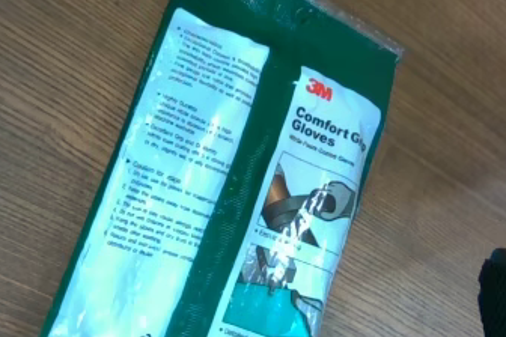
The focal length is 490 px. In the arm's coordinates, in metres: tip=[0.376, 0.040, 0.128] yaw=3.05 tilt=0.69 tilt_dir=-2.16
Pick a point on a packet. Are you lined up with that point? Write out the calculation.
Packet: pixel (192, 295)
Going straight down, the gripper lands at: (119, 219)
Gap right in the image ~ 0.033 m
Gap up in the image ~ -0.035 m
Image right, in the arm's axes = (cos(yaw), sin(yaw)) = (cos(3.05), sin(3.05)) = (-0.996, 0.091)
Image up, in the arm's axes = (-sin(yaw), cos(yaw)) = (-0.091, -0.996)
Move = gap right * image right + gap up * image up = 0.033 * (-0.996, 0.091) + (-0.035) * (-0.091, -0.996) = (-0.030, 0.038) m
Goal = tip + move = (0.376, 0.040) + (-0.030, 0.038) = (0.346, 0.078) m
Length of the move = sqrt((-0.030)**2 + 0.038**2) = 0.048 m
Lined up (within 0.02 m)? 0.048 >= 0.02, so no
